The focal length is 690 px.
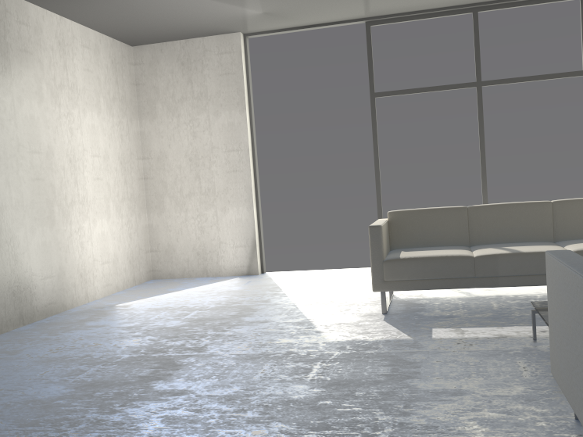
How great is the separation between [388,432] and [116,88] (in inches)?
211

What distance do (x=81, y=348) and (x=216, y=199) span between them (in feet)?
10.8

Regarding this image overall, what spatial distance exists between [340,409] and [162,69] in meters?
5.38

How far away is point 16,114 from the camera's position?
5191mm

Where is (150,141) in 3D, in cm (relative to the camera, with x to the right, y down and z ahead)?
(-151, -83, 737)

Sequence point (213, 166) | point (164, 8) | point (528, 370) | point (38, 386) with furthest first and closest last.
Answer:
point (213, 166) → point (164, 8) → point (38, 386) → point (528, 370)

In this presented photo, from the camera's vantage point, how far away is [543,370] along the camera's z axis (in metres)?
3.07

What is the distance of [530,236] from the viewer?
4.95 meters

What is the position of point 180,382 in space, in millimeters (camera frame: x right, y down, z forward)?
(-523, 777, 3240)

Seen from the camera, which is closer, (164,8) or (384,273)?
(384,273)

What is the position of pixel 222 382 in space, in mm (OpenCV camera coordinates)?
(-322, 764, 3195)

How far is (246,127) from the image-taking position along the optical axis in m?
7.15

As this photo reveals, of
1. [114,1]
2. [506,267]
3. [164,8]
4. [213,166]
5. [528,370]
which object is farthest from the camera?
[213,166]

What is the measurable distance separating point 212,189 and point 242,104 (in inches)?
36.9

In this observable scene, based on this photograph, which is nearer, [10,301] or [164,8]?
[10,301]

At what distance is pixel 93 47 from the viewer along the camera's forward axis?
6.49 metres

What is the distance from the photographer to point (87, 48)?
20.9 ft

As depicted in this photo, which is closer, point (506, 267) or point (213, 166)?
point (506, 267)

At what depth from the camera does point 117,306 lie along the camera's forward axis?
571 centimetres

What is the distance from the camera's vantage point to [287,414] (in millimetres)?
2680

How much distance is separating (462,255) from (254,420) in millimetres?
2281

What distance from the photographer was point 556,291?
2257mm

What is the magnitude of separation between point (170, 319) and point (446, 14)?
4.07 meters
